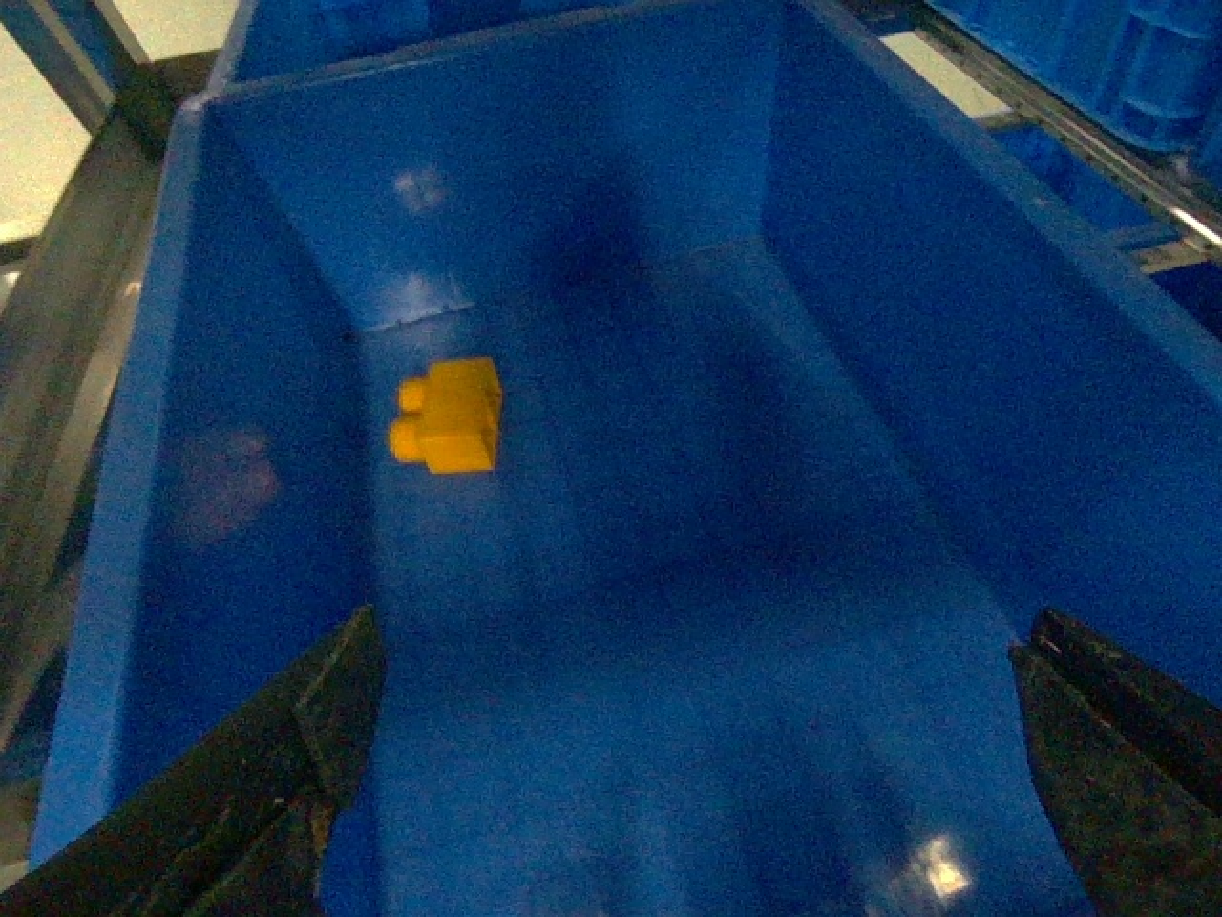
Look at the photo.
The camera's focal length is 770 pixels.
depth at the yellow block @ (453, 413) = 441 millimeters.
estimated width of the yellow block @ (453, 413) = 59 millimeters.
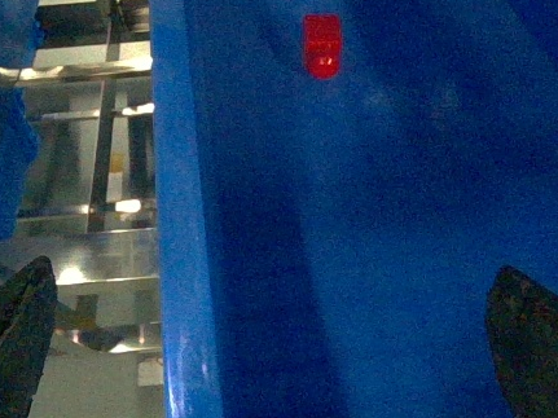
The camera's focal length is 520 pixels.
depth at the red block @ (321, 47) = 453 millimeters.
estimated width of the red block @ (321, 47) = 35 millimeters.
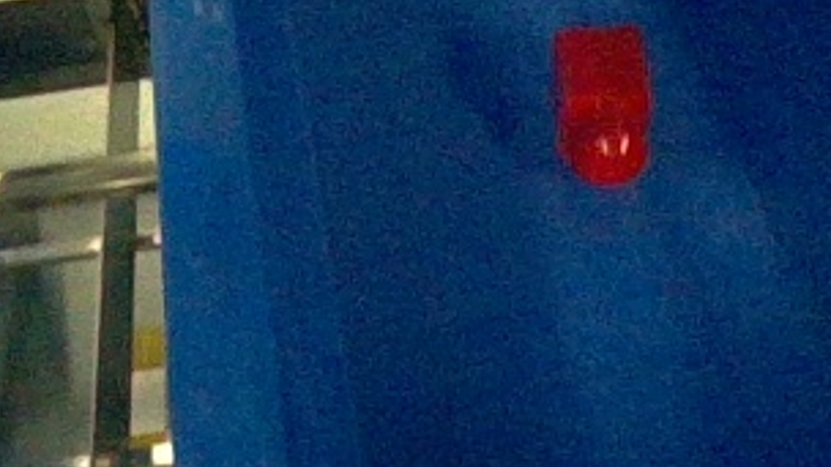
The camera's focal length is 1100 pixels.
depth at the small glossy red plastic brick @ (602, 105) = 391 millimeters.
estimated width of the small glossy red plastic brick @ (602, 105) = 35 millimeters.
